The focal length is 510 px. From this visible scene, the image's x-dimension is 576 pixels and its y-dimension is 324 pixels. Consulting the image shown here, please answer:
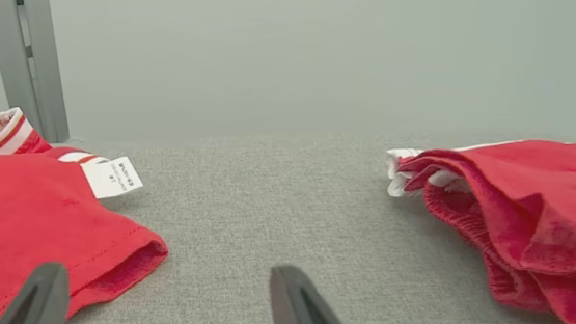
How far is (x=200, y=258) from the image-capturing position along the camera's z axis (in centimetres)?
26.4

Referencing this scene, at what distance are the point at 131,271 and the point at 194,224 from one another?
0.188 feet

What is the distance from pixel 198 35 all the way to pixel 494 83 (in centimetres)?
40.8

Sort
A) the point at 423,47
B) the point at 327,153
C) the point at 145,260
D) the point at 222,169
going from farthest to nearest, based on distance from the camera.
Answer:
the point at 423,47
the point at 327,153
the point at 222,169
the point at 145,260

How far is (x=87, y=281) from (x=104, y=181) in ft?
0.28

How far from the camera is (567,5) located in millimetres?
772

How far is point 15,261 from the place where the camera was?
20.8cm

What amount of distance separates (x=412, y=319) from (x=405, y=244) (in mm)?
59

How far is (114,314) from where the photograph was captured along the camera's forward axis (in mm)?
219

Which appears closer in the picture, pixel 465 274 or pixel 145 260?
pixel 145 260

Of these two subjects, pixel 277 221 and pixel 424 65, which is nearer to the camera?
pixel 277 221

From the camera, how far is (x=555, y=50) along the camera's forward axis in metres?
0.80

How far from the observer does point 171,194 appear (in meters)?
0.32

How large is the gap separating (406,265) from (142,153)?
207 millimetres

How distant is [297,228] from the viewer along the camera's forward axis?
29.8 centimetres

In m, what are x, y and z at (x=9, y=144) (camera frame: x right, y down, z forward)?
(-0.180, -0.014, 0.310)

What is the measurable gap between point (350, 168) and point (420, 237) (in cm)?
8.5

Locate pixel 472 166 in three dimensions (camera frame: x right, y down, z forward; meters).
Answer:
(0.082, 0.004, 0.267)

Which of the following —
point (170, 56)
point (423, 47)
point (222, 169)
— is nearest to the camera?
point (222, 169)

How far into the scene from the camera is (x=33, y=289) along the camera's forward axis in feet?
0.28

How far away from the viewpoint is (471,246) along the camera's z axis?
0.30 metres

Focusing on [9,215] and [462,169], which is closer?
[9,215]

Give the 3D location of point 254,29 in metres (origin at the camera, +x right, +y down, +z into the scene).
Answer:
(-0.045, -0.165, 0.684)
